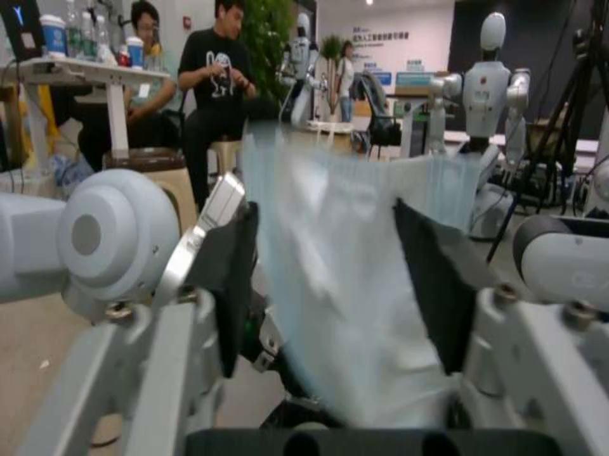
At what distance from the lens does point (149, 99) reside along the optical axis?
2.35 m

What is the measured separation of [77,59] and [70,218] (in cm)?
175.7

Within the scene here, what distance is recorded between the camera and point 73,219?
25.2cm

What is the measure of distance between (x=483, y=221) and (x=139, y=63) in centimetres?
221.1

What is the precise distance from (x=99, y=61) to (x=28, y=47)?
0.34m

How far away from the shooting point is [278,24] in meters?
3.82

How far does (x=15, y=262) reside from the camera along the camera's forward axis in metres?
0.26

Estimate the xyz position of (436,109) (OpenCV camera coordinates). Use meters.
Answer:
(0.944, -0.636, 2.216)

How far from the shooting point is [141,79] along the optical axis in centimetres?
179.5

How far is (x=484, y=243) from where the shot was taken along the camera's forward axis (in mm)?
1988

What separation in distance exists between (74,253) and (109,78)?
1742 mm

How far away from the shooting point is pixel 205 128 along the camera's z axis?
7.499 feet

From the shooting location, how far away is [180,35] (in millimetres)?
3410

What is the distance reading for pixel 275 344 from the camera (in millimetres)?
313

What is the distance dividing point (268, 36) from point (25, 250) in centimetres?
387.5

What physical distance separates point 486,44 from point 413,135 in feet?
2.50

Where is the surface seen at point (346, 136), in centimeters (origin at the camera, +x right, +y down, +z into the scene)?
(31.1, -51.3, 232.9)

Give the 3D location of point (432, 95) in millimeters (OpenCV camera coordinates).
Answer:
(910, -703, 2201)
